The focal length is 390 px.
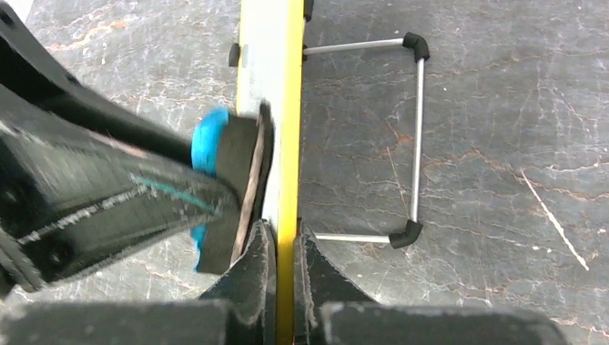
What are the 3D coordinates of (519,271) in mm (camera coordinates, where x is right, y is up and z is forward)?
(133, -62, 245)

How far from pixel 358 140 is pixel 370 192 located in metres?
0.042

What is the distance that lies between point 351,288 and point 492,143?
8.60 inches

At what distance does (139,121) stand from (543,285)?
244mm

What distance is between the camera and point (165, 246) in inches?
14.87

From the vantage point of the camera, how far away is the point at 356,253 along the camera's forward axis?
0.958 feet

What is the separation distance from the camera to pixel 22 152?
133 mm

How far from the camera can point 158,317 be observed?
33 mm

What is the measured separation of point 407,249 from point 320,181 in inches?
3.36

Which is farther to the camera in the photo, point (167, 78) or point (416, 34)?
point (167, 78)

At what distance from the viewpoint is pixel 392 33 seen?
0.313 meters

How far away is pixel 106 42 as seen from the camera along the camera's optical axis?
483mm

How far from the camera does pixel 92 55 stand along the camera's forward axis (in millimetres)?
493

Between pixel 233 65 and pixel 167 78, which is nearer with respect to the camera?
pixel 233 65

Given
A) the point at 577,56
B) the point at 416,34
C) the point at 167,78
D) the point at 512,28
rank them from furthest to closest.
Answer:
1. the point at 167,78
2. the point at 416,34
3. the point at 512,28
4. the point at 577,56

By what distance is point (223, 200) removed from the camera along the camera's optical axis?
0.158m

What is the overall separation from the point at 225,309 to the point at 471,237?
0.256 m

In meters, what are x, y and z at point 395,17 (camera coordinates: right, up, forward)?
(0.071, 0.121, 0.315)

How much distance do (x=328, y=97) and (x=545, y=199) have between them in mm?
172

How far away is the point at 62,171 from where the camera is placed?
0.456 ft

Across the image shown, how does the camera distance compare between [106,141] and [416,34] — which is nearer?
[106,141]

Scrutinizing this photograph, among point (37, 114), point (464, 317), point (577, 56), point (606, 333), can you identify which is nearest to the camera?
point (464, 317)

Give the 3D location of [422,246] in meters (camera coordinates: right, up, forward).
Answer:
(0.081, -0.051, 0.272)
